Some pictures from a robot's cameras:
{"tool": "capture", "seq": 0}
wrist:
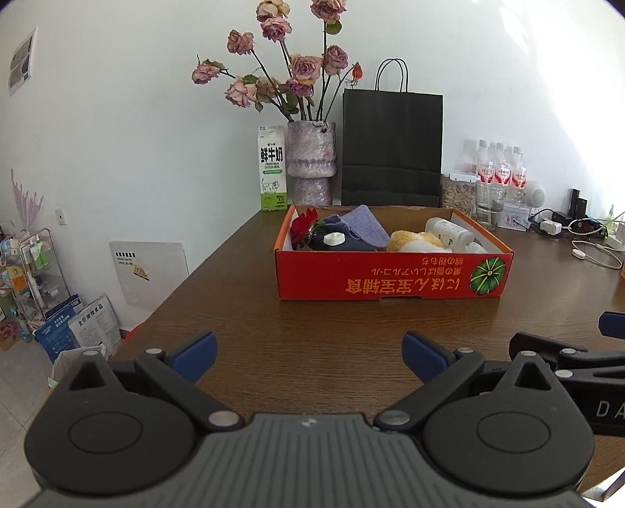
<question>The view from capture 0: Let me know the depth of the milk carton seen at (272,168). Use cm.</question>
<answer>About 75.3 cm.</answer>
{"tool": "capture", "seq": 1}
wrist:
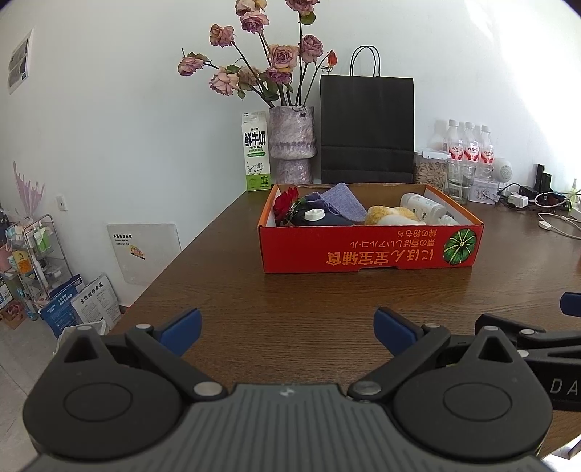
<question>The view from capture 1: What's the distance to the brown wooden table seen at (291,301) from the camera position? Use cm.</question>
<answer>About 32.4 cm.</answer>
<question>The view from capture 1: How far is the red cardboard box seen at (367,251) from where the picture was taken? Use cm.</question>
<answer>About 34.9 cm.</answer>
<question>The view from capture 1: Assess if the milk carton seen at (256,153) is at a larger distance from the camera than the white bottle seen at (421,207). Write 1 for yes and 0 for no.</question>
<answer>1</answer>
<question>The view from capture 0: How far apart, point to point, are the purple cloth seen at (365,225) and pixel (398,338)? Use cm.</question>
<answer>About 26.8 cm.</answer>
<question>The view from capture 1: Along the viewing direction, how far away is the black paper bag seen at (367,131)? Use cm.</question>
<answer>About 65.8 cm.</answer>
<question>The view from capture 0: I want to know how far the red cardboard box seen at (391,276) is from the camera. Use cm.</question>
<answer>About 35.4 cm.</answer>
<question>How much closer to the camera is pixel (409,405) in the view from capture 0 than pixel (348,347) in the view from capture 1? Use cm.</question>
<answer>18.8 cm.</answer>
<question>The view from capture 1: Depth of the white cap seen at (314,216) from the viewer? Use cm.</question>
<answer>About 37.8 cm.</answer>
